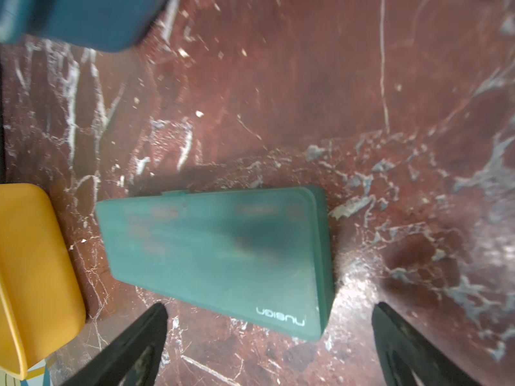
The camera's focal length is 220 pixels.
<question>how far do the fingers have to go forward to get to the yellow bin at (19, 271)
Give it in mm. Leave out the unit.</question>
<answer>130</answer>
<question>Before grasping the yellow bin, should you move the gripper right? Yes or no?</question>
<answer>No.</answer>
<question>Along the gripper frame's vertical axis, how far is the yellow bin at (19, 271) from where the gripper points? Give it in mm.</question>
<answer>113 down</answer>
